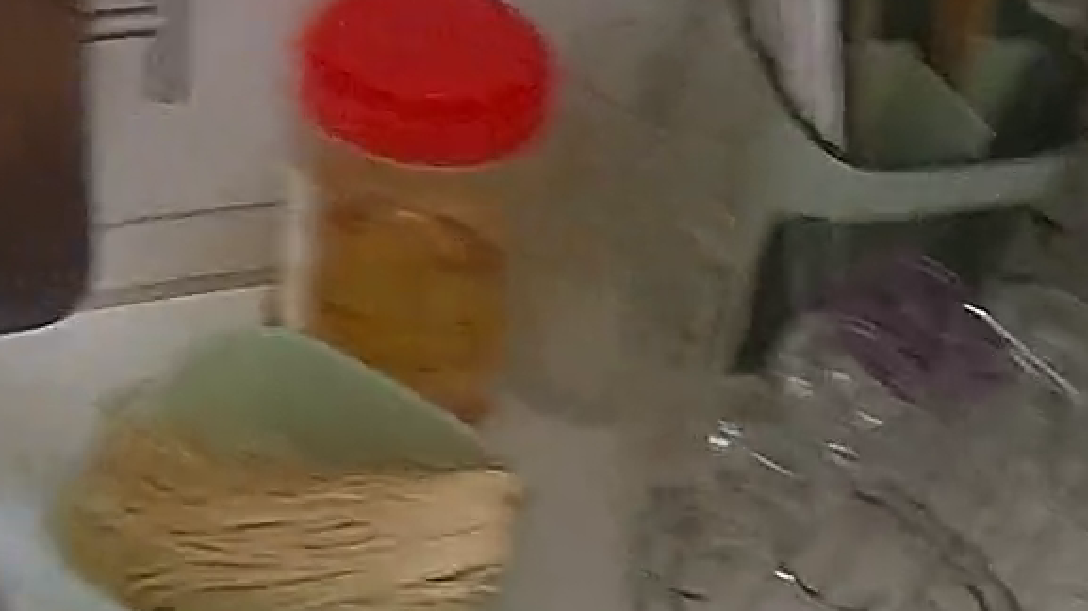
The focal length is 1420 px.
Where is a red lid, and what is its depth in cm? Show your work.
Position in the image: (406, 70)
Opposite edges: (300, 73), (553, 73)
Apparent size = 553 - 300 = 253 px
Actual size ~ 8.5 cm
Depth = focal length * actual size / apparent size = 1420 * 8.5 / 253 = 47.7 cm
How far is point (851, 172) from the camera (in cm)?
52.4
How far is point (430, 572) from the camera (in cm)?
42.8
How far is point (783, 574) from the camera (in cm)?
55.8
